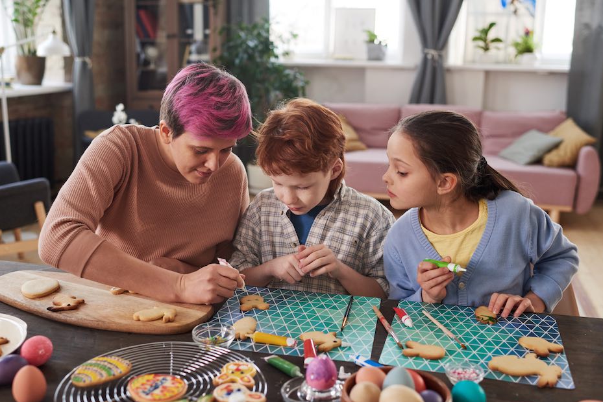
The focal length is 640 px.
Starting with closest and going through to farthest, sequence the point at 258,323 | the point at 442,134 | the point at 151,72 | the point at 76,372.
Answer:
the point at 76,372 < the point at 258,323 < the point at 442,134 < the point at 151,72

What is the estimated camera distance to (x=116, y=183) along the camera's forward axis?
5.52 ft

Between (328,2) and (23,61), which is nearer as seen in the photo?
(23,61)

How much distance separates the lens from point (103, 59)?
6.23 m

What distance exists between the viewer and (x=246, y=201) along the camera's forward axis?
197cm

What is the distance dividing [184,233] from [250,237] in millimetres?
195

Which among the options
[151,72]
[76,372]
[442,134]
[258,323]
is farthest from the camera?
[151,72]

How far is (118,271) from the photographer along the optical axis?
147cm

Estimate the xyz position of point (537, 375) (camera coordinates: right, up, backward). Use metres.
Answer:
(0.43, -0.32, -1.17)

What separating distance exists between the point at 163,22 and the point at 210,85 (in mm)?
4997

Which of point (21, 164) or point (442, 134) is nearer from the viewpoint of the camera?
point (442, 134)

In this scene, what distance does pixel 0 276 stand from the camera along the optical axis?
1.59 m

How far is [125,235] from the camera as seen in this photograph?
1.77m

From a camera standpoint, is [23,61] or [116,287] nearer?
[116,287]

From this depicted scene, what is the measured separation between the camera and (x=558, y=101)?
6284mm

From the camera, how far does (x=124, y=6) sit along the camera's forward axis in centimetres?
632

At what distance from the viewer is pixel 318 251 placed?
1.59 m

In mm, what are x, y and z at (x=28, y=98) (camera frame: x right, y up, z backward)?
(-2364, 884, -5534)

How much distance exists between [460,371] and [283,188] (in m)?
0.72

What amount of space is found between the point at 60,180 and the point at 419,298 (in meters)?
5.16

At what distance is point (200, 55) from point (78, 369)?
18.0 ft

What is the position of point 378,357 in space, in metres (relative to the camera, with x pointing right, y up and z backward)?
(0.15, -0.30, -1.24)

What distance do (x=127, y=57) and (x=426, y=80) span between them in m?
2.90
